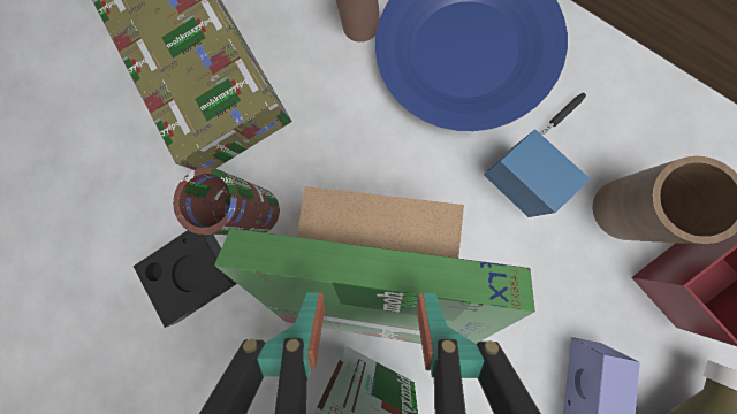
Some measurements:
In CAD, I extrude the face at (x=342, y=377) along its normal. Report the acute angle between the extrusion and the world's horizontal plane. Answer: Roughly 0 deg
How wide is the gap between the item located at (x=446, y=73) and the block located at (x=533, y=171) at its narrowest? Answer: Roughly 1.9 cm
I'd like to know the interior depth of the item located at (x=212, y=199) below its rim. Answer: Roughly 8.4 cm
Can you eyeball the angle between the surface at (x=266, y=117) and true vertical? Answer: Roughly 0 deg
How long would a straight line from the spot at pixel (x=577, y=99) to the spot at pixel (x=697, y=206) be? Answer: Roughly 12.7 cm
